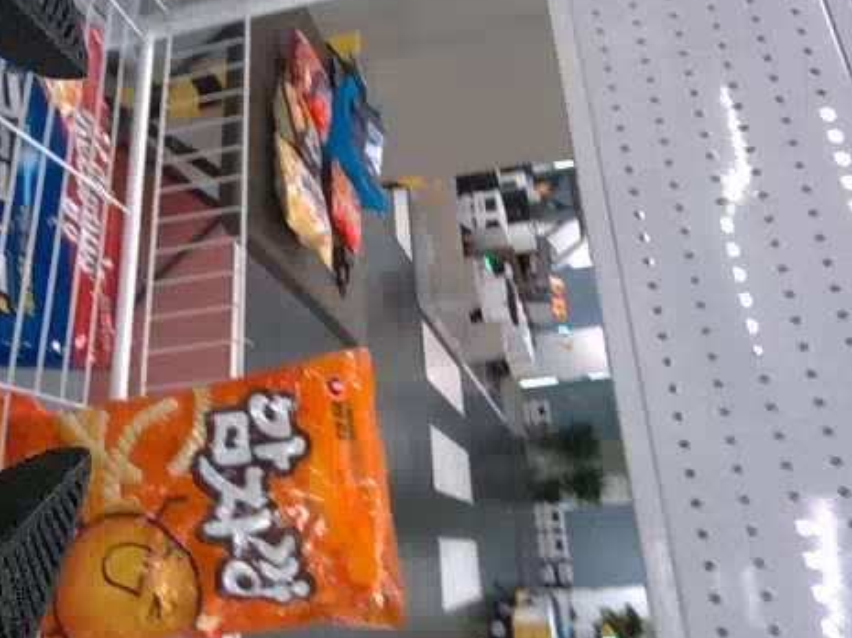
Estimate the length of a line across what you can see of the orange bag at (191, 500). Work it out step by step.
Real size ≈ 13.4 cm
Endpoints: (179, 393), (208, 635)
Size in the image = √((208 − 179)² + (635 − 393)²) = 244 px
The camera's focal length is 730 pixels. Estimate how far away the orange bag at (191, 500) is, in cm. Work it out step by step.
Depth = focal length × real size ÷ size in the image = 730 × 13.4 ÷ 244 = 40.1 cm
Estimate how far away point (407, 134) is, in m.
2.397
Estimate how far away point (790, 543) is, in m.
0.377
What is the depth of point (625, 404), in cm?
42.2
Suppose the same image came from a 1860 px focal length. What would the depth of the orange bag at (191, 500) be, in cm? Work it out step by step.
Depth = focal length × real size ÷ size in the image = 1860 × 13.4 ÷ 244 = 102.1 cm
